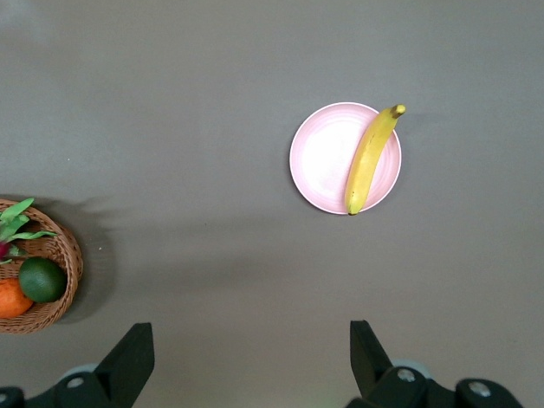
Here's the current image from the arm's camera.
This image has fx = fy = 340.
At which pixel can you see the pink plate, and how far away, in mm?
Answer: column 324, row 160, 612 millimeters
